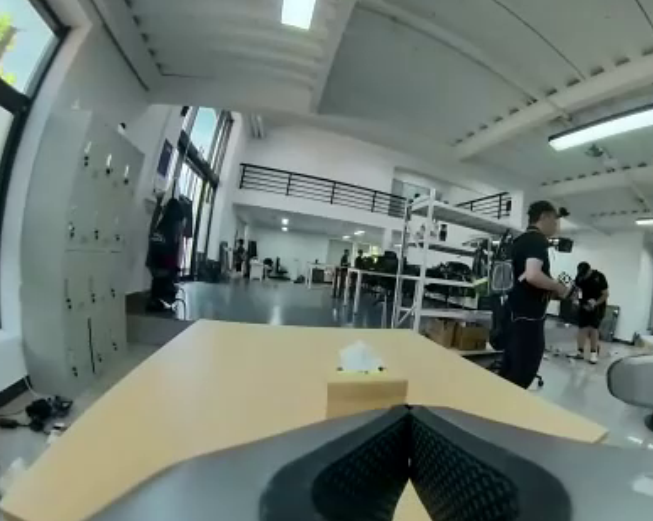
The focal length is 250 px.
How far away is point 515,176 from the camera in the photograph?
10.204 feet

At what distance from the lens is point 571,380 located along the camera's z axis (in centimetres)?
183.4

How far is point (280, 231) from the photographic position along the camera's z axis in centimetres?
543.8

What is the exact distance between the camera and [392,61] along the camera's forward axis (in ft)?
6.17

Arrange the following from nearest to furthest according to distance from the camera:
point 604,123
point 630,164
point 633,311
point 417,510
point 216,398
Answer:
point 417,510 → point 216,398 → point 604,123 → point 630,164 → point 633,311

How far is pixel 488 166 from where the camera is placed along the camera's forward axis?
3061 mm

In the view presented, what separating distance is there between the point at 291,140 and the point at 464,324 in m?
4.58

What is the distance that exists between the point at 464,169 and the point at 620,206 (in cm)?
319.7

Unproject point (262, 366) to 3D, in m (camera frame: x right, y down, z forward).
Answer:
(-0.175, 0.268, 0.646)

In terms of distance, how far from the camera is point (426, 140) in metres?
2.92

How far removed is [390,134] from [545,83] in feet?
5.75

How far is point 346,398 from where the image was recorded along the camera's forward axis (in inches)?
16.80

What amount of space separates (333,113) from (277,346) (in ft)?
8.82

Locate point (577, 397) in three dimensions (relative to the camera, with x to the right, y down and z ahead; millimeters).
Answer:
(2369, 1355, 1469)

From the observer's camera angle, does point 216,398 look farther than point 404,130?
No

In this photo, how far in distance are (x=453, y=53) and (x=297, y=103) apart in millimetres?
1610

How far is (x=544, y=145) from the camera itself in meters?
2.21

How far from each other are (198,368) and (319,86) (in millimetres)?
2499

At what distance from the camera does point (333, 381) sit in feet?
1.39

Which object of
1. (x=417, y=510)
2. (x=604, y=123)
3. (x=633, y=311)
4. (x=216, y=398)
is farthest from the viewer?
(x=633, y=311)

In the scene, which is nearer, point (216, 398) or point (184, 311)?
point (216, 398)

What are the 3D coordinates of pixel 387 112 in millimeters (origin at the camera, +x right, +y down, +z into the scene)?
(596, -1700, 2662)

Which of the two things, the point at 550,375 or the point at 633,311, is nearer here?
the point at 550,375
